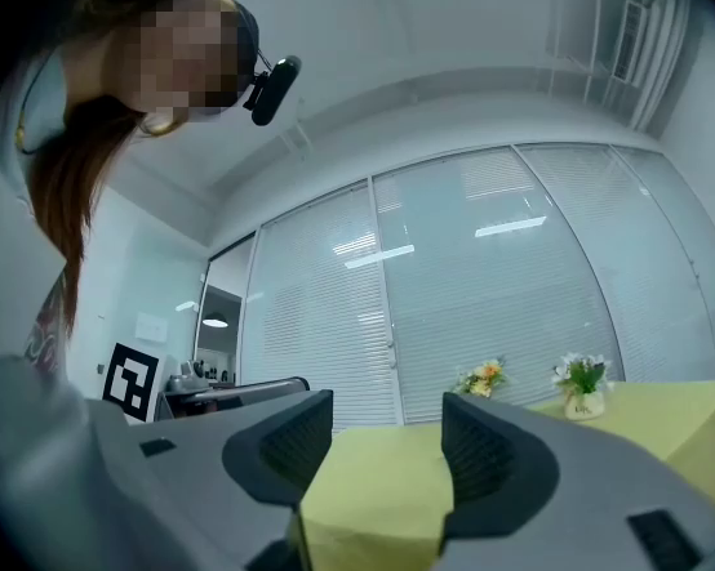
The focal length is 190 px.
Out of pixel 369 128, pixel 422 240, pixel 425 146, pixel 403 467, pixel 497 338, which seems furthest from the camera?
pixel 369 128

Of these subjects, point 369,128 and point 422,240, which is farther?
point 369,128

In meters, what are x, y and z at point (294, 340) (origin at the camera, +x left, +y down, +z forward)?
(0.372, 0.322, 1.111)

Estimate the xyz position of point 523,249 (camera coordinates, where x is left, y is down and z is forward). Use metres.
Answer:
(-0.799, -0.190, 0.750)

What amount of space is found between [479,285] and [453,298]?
13.7 cm

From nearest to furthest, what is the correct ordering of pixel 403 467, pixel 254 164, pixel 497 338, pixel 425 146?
pixel 403 467 → pixel 497 338 → pixel 425 146 → pixel 254 164

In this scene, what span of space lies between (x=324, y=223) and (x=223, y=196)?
2.205m

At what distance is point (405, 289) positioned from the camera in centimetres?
93.9

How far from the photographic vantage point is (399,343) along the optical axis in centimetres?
85.5

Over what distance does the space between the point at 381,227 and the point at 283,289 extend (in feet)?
2.498

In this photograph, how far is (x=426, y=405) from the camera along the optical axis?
0.707 metres

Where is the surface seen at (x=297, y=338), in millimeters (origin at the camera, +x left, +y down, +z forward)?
(355, 306, 1110)

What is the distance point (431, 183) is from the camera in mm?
1129

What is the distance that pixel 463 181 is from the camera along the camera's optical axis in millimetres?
1038

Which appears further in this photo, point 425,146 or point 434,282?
point 425,146

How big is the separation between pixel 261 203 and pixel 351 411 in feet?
6.723

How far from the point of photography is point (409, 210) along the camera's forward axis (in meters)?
1.112

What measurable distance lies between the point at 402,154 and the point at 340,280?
1.094 meters

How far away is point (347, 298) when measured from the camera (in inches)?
41.87

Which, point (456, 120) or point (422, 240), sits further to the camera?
point (456, 120)

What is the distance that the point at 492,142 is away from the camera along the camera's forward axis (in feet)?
3.450

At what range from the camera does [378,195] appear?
49.90 inches

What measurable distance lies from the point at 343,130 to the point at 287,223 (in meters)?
1.264
